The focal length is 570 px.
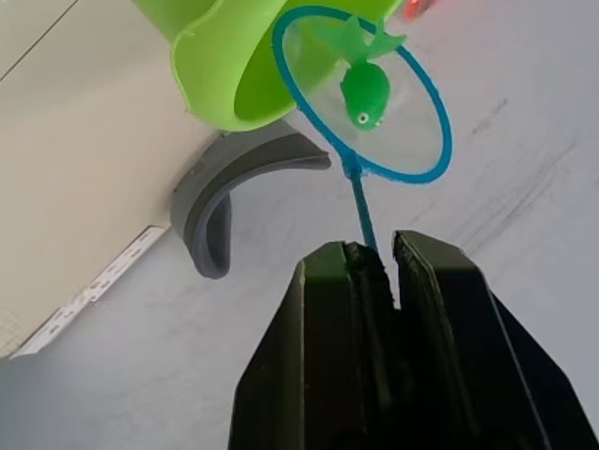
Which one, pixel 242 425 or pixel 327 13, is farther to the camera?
pixel 327 13

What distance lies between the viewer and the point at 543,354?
0.066 metres

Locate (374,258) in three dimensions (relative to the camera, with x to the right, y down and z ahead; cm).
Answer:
(1.1, 0.5, 8.7)

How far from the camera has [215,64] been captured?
15.5cm

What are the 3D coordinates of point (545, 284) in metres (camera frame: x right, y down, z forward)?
(0.253, 0.061, 0.580)

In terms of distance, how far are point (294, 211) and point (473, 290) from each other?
0.554 metres

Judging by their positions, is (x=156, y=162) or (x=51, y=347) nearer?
(x=156, y=162)

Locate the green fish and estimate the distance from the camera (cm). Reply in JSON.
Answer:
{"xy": [362, 93], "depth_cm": 16.7}

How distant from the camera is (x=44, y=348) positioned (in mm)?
675

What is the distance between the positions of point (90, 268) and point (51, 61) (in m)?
0.348

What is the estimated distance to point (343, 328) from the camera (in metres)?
0.068

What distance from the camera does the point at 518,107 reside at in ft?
1.910

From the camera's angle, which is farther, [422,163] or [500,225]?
[500,225]

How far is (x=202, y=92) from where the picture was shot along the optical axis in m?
0.164

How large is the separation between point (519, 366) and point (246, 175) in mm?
485

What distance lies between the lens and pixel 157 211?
581 mm

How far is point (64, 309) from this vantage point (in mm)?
614

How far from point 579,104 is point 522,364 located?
0.598 metres
